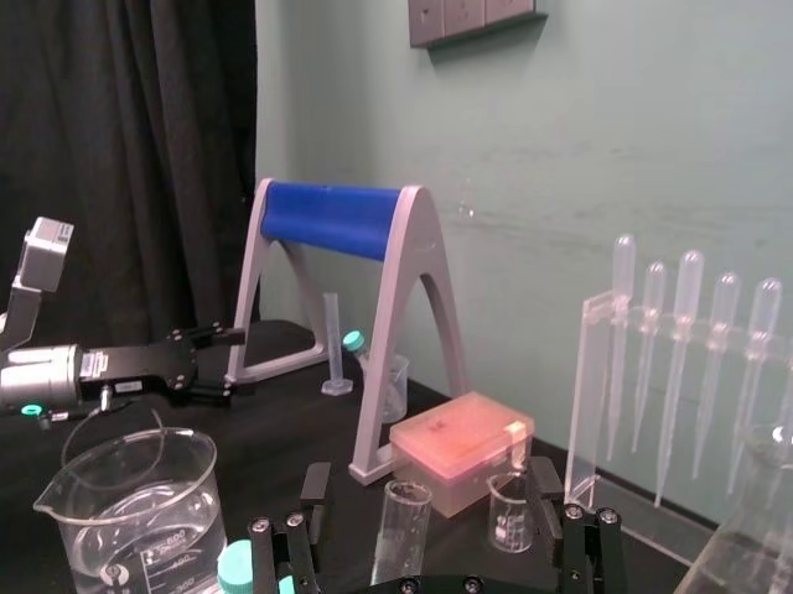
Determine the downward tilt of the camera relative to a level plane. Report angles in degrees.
16
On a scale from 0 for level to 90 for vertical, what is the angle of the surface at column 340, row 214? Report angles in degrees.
76
